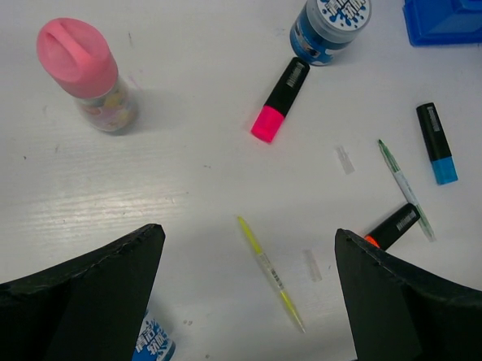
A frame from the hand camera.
Prompt: The pink-capped bottle — how far ahead of the fingertips along the approach axis? Answer in inches. Just the number.
Response: 4.2

Prompt: Must the jaws be moved left so they line up with the blue jar located at column 327, row 24? Reply YES or NO.
Response: NO

Prompt: Say whether the pink-capped bottle is left of the gripper. Reply YES or NO.
Response: YES

Prompt: The pen located at column 264, row 262 — how far ahead of the fingertips along the approach axis? Answer in inches. Just the number.
Response: 3.3

Prompt: How far forward, along the gripper's axis, is the blue jar located at column 327, row 24 from the tips of the jaws? Answer in inches. Just the number.
Response: 9.6

Prompt: Camera view: the pen located at column 264, row 262 left or right of the gripper?
Response: right

